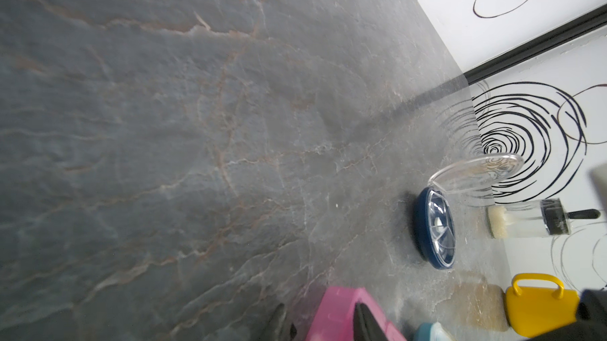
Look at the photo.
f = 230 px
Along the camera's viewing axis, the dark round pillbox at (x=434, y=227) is twenty-one centimetres out.
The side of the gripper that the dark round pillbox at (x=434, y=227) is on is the right.
